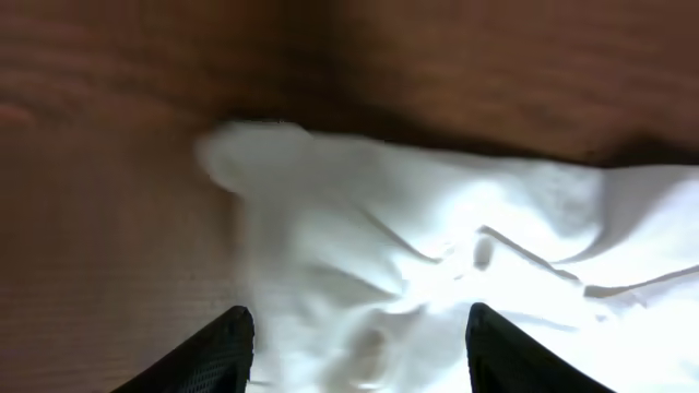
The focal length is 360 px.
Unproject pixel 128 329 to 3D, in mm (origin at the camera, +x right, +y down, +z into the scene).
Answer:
(-105, 62, 165)

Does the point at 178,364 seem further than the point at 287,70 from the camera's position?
No

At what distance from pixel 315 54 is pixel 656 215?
0.205m

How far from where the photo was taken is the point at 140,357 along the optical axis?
0.166 metres

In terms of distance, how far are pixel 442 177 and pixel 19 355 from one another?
21.3cm

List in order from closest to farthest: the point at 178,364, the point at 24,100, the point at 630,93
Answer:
the point at 178,364
the point at 24,100
the point at 630,93

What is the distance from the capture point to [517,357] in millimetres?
66

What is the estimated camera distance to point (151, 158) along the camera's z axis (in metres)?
0.166

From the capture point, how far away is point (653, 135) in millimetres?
223

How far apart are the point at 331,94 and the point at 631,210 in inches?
7.03

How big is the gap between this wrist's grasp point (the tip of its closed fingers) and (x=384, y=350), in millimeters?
105

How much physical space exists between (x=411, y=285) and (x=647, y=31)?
0.218m

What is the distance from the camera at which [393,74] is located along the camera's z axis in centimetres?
18.8

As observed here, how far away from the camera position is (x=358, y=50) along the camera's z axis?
0.184 m

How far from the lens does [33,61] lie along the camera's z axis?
15.5 centimetres

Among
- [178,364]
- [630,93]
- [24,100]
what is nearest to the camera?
[178,364]

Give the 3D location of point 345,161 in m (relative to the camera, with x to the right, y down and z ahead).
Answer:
(-0.003, -0.019, 0.183)

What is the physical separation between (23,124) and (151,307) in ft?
0.323

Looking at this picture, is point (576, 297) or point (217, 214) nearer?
point (217, 214)

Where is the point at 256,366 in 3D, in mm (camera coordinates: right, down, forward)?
(-48, 85, 176)

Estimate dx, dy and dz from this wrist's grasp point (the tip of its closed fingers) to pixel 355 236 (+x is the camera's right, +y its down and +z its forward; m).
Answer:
(0.003, -0.014, 0.087)

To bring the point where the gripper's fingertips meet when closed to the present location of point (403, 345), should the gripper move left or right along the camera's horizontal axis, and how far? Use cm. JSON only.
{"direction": "right", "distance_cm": 2.8}

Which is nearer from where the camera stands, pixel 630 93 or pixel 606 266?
pixel 606 266

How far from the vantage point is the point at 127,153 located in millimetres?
164

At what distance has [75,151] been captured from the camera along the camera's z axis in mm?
159

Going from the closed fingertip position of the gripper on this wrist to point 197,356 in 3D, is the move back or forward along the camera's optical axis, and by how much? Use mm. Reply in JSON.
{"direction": "back", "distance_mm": 29}

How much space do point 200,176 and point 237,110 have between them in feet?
0.120
